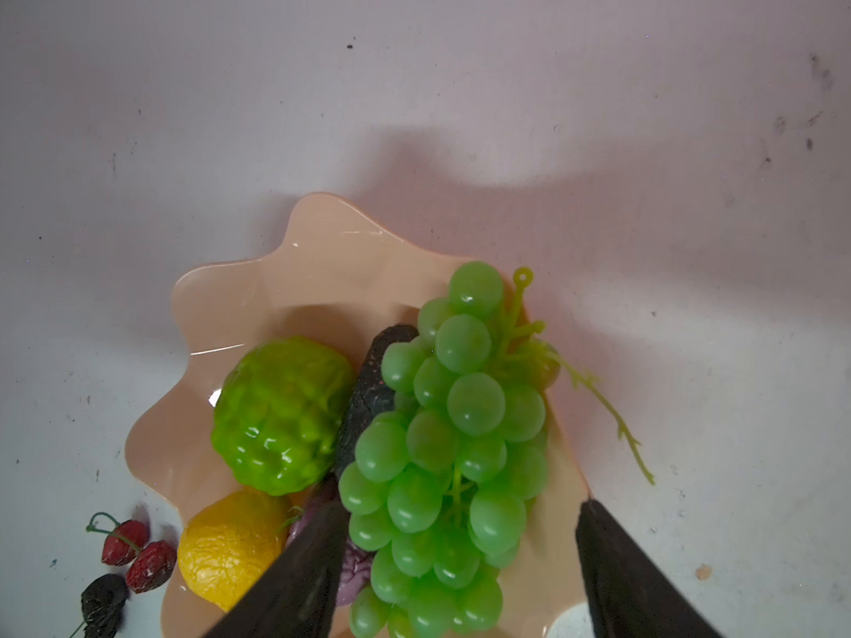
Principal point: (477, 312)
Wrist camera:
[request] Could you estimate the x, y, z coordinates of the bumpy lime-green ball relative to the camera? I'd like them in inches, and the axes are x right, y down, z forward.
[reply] -3.3, 1.5, 6.6
